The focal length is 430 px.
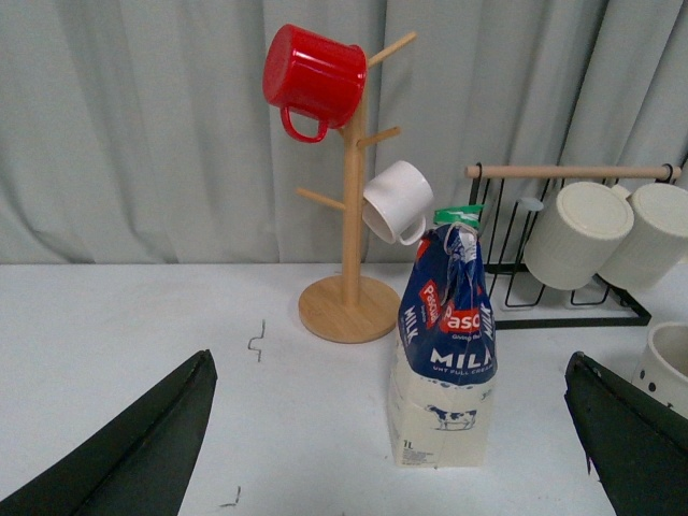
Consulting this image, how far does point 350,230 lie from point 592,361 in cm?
36.7

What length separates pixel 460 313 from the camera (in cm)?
25.7

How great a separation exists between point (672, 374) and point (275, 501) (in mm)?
319

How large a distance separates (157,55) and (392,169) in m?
0.270

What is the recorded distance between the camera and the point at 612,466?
0.084 meters

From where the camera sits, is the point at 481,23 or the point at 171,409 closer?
the point at 171,409

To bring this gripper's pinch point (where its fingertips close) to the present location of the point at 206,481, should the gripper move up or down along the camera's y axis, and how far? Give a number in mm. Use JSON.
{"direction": "down", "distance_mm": 150}

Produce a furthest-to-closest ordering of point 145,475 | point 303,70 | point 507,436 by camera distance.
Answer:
point 507,436 → point 303,70 → point 145,475

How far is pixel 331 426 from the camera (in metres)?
0.383

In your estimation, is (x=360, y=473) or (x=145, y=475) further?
(x=360, y=473)

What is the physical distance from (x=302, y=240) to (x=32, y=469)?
1.199ft

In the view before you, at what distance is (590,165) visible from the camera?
531mm

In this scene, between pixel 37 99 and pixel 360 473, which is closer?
pixel 360 473

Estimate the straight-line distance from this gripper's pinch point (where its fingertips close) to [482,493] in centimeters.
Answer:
29.5

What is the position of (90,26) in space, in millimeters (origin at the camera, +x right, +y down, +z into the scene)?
(-257, -242, 432)

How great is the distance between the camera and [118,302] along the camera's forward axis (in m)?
0.533

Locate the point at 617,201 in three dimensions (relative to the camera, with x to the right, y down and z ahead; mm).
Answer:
(271, -63, 422)

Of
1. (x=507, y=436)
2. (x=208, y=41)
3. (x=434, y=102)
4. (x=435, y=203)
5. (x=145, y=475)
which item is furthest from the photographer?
(x=435, y=203)

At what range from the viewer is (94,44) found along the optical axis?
17.37 inches

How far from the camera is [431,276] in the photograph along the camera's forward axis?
0.317m

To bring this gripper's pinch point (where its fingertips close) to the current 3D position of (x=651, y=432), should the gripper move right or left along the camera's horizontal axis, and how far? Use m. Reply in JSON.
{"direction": "right", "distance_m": 0.045}

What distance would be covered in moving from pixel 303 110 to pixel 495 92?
0.808 feet

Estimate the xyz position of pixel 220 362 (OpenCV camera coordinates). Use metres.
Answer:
(-0.129, 0.102, 0.448)

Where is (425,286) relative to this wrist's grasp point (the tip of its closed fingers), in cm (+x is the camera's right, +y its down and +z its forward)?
(5.2, -0.5, 22.0)

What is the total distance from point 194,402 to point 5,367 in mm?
483

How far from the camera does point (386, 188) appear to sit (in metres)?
0.449

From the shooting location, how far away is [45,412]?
1.288 ft
